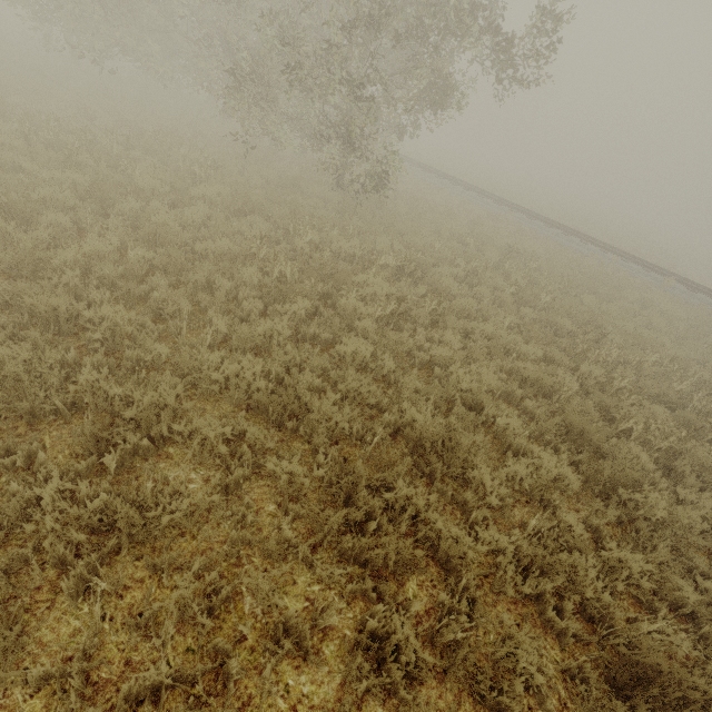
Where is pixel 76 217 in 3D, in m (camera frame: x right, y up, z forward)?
(-5.54, 2.74, 7.05)

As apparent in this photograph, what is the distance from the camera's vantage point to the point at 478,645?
3.14 meters

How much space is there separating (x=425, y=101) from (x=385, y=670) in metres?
14.8

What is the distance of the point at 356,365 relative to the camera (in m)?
5.93

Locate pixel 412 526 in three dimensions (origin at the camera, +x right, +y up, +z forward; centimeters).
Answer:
(66, -200, 417)

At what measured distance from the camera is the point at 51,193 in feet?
23.4

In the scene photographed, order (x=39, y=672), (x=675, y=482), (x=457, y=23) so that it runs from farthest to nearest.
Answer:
(x=457, y=23) → (x=675, y=482) → (x=39, y=672)

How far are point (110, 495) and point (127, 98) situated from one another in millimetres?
20535

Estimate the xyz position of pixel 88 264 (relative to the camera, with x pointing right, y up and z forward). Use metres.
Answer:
(-4.54, 1.56, 6.04)

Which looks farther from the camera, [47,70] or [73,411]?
[47,70]

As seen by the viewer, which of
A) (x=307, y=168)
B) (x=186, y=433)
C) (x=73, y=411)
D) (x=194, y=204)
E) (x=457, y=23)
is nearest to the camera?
(x=186, y=433)

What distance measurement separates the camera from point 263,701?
8.38ft

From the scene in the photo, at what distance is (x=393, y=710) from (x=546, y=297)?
1030 centimetres

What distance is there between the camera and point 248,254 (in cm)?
770

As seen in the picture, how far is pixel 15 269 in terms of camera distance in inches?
211

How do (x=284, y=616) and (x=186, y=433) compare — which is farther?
(x=186, y=433)

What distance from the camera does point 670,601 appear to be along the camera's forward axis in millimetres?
4254

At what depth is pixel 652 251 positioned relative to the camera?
26.6 m

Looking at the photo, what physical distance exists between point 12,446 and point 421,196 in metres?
18.8

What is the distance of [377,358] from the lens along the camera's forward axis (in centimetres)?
633

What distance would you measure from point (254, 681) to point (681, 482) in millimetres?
6770

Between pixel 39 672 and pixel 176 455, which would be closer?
pixel 39 672
